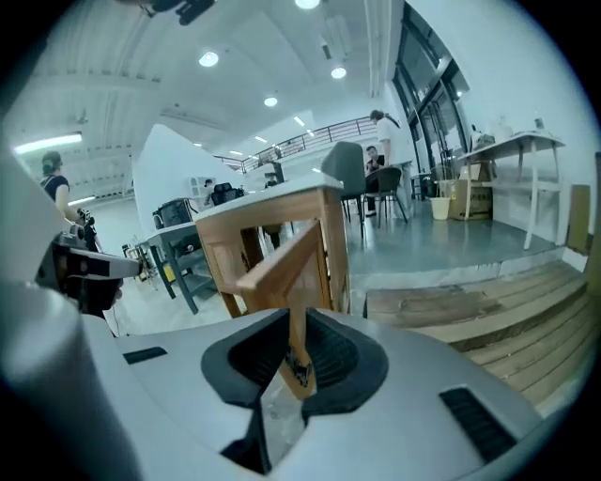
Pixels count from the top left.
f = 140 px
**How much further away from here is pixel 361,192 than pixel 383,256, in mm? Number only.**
252

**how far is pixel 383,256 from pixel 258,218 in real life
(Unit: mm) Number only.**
873

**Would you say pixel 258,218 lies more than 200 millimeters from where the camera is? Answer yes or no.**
Yes

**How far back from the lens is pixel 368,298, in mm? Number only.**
666

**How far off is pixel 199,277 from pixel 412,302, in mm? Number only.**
1863

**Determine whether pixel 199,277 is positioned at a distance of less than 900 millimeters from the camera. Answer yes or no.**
No

